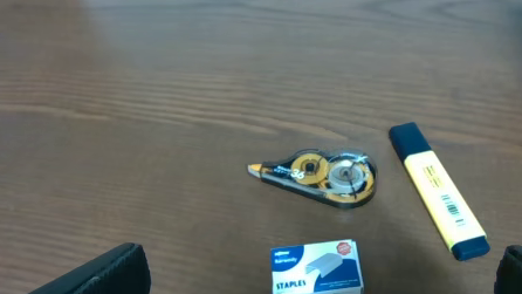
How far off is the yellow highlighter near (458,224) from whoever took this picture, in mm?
Roughly 243mm from the viewpoint.
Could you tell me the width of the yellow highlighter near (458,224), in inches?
About 0.9in across.
